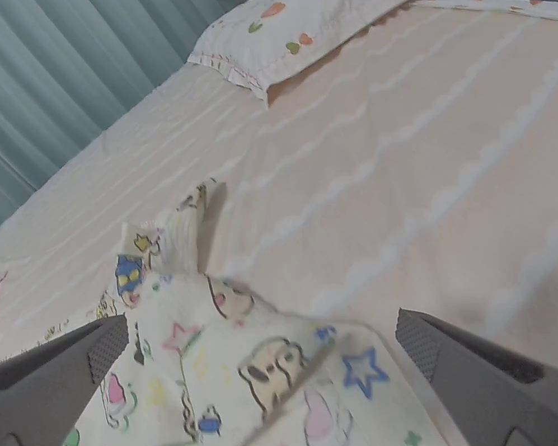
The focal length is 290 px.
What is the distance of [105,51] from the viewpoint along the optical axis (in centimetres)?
112.8

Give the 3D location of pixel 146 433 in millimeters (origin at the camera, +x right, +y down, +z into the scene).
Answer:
(-90, 154, 174)

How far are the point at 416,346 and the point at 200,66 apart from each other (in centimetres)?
96.8

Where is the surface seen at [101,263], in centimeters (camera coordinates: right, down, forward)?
(-24.4, 6.4, 36.3)

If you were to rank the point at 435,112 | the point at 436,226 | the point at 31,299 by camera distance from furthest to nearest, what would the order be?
the point at 31,299
the point at 435,112
the point at 436,226

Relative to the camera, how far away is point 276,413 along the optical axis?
0.155 metres

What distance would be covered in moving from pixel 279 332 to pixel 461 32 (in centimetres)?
40.5

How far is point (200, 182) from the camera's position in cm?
36.4

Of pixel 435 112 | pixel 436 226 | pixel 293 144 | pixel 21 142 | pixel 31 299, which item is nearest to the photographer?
pixel 436 226

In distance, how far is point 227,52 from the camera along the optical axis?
0.550m

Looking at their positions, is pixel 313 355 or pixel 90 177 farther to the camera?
pixel 90 177

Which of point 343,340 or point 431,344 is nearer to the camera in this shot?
point 431,344

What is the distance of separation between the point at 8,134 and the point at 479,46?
6.263 ft

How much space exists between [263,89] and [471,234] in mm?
325

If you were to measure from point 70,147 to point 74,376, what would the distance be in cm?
171.4

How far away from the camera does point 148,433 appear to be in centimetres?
17.2

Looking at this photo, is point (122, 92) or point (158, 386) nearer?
point (158, 386)

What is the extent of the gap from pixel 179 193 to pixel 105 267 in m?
0.143

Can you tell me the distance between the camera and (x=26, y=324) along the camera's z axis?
367mm

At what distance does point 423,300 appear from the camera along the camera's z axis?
0.530 feet

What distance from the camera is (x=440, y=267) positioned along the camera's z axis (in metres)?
0.168

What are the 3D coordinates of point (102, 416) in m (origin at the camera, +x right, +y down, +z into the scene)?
(-0.146, 0.173, 0.204)

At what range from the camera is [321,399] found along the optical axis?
0.147 m
